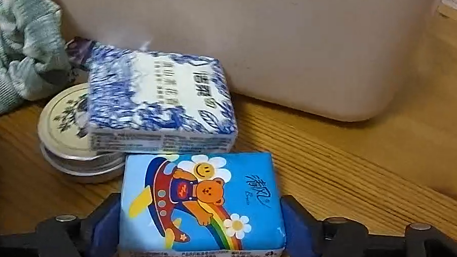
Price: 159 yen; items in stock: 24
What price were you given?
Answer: 159 yen
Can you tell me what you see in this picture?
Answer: I see two small decorated packs, a round tin, some greenish-grey fabric and a large beige object on a wooden surface, with a gripper at the bottom edge.
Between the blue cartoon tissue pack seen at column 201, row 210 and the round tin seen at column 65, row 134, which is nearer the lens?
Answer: I'd say the blue cartoon tissue pack.
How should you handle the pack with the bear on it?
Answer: Grip it gently by its sides so it doesn't get crushed.
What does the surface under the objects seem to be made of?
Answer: Wood, judging by the grain.
